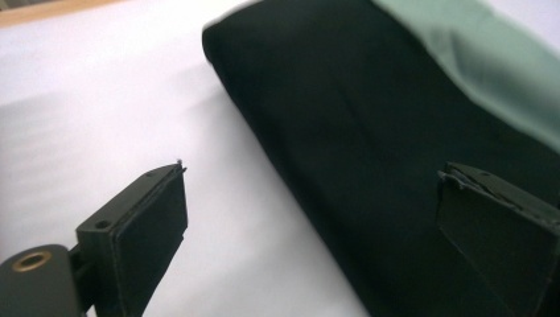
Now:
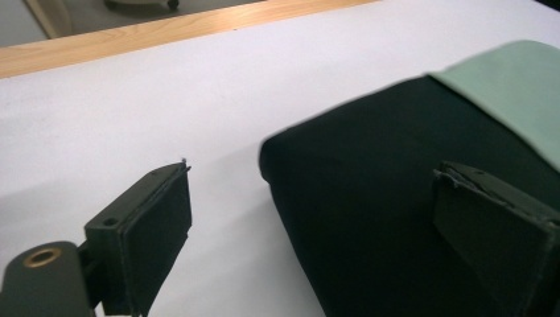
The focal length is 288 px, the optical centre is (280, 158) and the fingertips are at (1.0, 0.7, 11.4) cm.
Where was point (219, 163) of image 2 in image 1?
[179, 77]
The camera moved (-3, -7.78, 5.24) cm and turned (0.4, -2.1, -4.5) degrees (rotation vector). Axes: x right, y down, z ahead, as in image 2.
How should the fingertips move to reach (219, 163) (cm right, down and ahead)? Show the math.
Match in image 1: (179, 77)
Lens distortion: small
Corrected for the turn = (179, 77) rotated by (-0.4, 2.1, 4.5) degrees = (197, 73)
Shift in y = 73 − 163 = -90 px
Pixels from centre = 73 − 158 = -85 px
Depth = (focal length × move down − pixels from centre × move ahead) / shift = (288 × (-7.78) − (-85) × 5.24) / (-90) = (-2240.64 − (-445.4)) / (-90) = -1795.24 / (-90) = 19.9 cm
Right of the camera = (x − centre x) × depth / focal length = (219 − 280) × 19.9 / 288 = -4.2 cm
Down from the camera = (y − centre y) × depth / focal length = (163 − 158) × 19.9 / 288 = 0.3 cm
From the fingertips = (right, down, depth) − fingertips = (-4.2, 0.3, 19.9) − (1.0, 0.7, 11.4) = (-5.2, -0.4, 8.5) cm
Between the fingers? no
